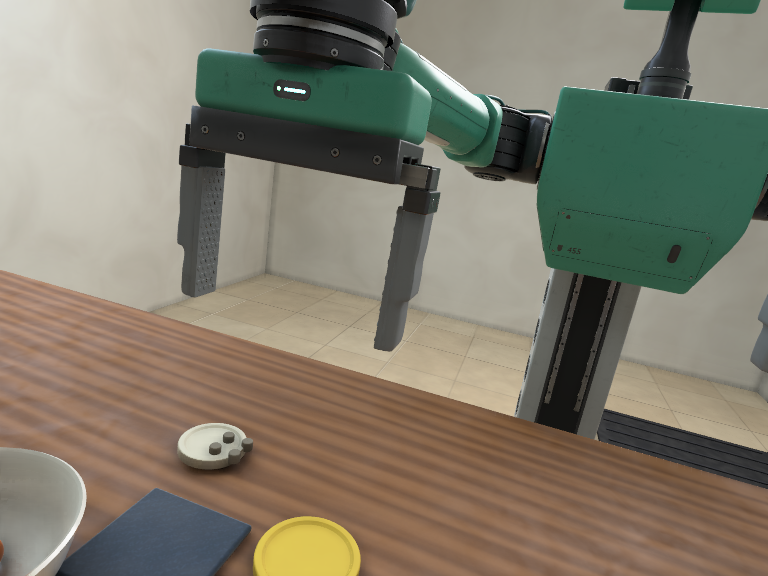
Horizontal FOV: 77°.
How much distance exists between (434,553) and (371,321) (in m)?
2.898

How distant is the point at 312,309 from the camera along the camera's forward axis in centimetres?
331.7

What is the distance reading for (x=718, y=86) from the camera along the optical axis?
9.238ft

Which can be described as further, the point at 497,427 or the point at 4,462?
the point at 497,427

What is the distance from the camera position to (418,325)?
3335mm

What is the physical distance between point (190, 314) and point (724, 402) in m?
3.218

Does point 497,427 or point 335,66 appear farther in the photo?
point 497,427

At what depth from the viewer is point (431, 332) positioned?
10.622 ft

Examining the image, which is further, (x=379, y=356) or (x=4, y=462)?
(x=379, y=356)

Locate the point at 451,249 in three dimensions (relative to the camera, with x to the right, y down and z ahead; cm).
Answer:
(49.0, -27.9, 349.3)

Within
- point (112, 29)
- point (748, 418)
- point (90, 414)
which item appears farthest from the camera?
point (748, 418)

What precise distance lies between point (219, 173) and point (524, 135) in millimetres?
706

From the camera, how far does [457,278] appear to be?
3.525 m

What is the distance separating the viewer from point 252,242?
146.68 inches

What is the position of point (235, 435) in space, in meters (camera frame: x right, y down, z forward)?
(-0.142, 0.141, 0.460)

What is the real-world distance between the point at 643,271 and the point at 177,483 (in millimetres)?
760

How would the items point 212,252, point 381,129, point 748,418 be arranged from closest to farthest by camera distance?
point 381,129
point 212,252
point 748,418

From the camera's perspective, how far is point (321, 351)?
2.663 metres

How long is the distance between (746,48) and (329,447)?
3451 mm

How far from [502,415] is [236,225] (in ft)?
10.423

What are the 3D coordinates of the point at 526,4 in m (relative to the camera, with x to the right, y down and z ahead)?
(0.896, -1.782, 3.026)

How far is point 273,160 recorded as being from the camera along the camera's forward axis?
233 mm

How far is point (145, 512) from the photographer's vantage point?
0.358 metres
